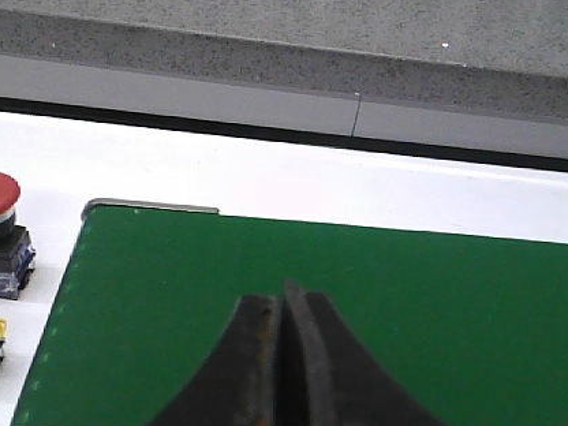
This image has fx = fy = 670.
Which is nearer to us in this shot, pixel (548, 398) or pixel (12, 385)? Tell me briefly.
The closer one is pixel (548, 398).
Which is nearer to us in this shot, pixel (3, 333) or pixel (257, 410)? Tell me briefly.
The closer one is pixel (257, 410).
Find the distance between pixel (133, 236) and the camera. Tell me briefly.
Somewhere near 0.378 m.
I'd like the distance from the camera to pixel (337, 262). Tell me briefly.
Estimated at 0.381 m.
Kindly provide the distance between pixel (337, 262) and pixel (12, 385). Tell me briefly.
That's roughly 0.193 m.
